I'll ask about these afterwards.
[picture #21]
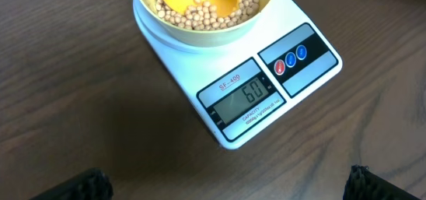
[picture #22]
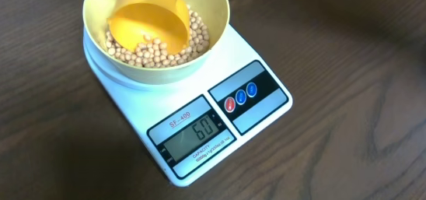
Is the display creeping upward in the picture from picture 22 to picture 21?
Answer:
yes
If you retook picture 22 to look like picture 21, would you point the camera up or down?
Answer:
down
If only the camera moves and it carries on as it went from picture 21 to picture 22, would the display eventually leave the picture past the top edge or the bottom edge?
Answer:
the bottom edge
